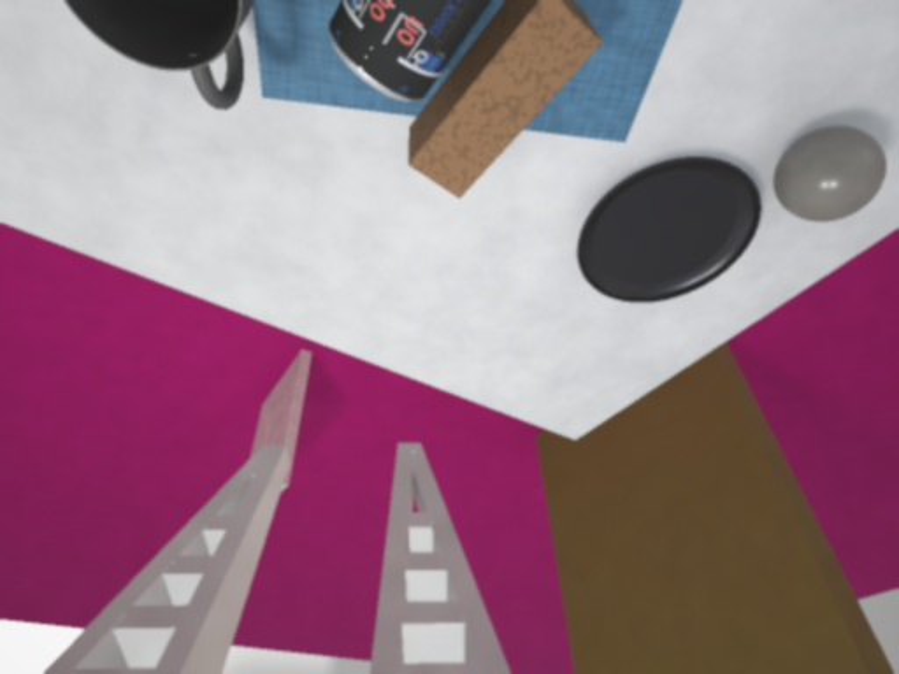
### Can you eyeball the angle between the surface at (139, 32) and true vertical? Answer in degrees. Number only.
1

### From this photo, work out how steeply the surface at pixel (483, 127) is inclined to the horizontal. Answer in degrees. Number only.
0

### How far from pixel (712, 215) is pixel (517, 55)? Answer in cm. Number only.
23.7

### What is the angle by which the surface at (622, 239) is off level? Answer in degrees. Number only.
0

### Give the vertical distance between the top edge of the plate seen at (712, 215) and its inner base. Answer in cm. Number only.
1.0

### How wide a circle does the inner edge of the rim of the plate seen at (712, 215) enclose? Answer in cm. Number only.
14.3

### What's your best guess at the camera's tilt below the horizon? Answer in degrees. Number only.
42

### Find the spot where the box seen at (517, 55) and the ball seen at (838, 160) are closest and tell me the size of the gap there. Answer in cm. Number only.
17.7

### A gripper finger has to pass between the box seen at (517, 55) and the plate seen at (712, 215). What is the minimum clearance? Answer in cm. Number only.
10.6

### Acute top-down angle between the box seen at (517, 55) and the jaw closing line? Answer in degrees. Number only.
52

